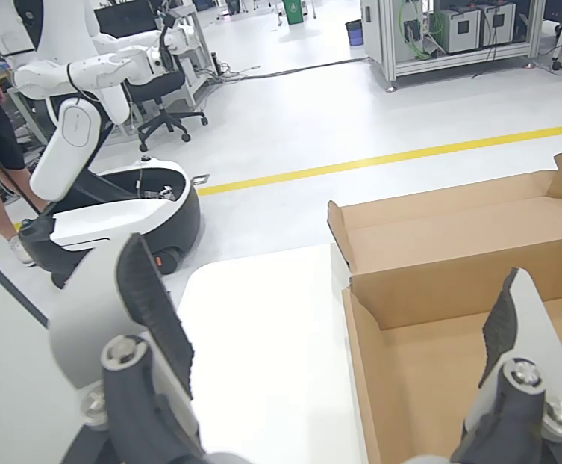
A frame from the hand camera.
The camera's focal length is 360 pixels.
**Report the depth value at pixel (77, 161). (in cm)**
149.5

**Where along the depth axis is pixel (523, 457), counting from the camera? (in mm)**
59

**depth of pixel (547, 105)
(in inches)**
82.5

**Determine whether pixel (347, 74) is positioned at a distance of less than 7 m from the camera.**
Yes.

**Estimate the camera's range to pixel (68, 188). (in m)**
1.577

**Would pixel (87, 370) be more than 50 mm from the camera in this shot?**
Yes.

